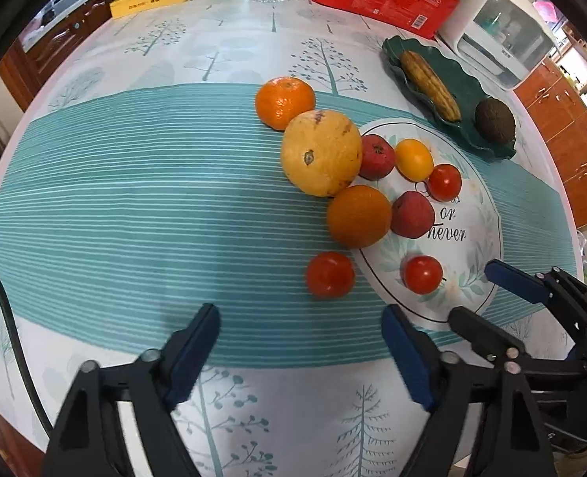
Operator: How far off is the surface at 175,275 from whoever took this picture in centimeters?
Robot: ~13.4 cm
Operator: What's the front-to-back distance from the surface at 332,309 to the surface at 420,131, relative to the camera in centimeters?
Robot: ~6.6 cm
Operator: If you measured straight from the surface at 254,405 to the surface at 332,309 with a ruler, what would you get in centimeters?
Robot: ~7.8 cm
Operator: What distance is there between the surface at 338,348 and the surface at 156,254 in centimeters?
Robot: ~12.8 cm
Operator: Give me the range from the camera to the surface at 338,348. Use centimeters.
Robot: ~13.7 cm
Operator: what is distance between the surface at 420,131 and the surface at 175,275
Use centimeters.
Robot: ~25.5 cm
